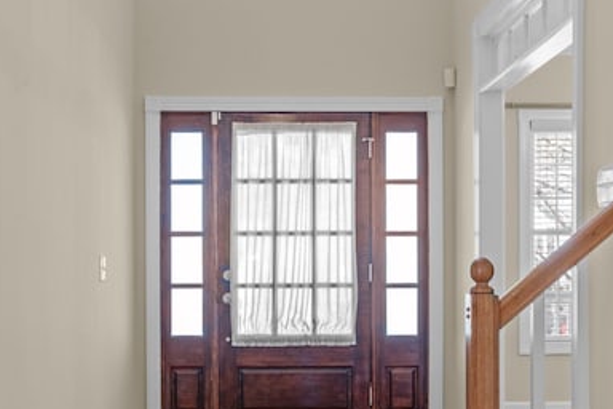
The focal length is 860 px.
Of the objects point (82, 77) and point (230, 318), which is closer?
point (82, 77)

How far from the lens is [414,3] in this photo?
5.48 m

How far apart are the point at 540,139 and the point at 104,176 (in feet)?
12.0

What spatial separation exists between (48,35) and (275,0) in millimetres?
2303

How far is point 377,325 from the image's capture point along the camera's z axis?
5361 mm

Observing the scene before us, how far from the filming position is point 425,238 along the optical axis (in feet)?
17.7

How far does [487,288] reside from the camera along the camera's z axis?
7.64ft

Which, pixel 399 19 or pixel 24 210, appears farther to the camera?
pixel 399 19

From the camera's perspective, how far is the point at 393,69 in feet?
17.9

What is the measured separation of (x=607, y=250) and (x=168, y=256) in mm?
3169

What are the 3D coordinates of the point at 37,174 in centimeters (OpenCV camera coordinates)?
(-99, -11, 317)

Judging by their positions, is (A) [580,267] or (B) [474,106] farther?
(B) [474,106]

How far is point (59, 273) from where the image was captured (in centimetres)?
347

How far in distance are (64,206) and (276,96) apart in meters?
2.11

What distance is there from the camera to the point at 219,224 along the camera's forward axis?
17.6 feet

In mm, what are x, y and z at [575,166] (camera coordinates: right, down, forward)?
(940, -130, 3027)

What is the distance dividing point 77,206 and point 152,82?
1767mm

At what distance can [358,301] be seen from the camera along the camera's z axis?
535cm

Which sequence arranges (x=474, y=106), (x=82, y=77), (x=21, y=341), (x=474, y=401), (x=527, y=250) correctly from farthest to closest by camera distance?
1. (x=527, y=250)
2. (x=474, y=106)
3. (x=82, y=77)
4. (x=21, y=341)
5. (x=474, y=401)

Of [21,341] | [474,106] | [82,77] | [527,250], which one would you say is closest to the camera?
[21,341]

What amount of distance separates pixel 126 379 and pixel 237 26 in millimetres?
2271

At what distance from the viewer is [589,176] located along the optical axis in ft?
9.67

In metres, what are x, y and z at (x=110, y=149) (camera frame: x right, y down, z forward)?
(-1.06, -0.30, 4.67)
